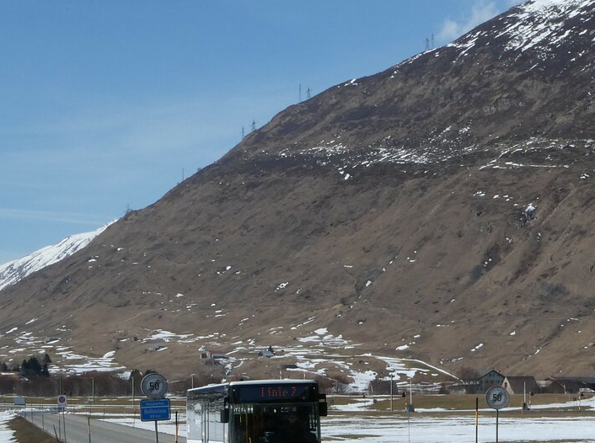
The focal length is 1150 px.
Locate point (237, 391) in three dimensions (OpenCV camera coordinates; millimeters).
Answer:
(-1569, 4425, 29926)

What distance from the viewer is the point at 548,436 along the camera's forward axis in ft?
214

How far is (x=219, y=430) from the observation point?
1221 inches

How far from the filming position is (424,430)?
75.7 metres

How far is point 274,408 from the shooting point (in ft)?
98.1

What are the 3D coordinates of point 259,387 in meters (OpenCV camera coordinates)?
(-0.98, 4.36, 30.04)

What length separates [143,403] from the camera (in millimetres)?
30094

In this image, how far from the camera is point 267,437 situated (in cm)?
2989

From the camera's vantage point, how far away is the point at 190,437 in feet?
119

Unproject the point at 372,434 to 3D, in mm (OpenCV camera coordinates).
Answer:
(4717, 13347, 71560)

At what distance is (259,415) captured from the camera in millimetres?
29867

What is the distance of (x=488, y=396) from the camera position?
1398 inches
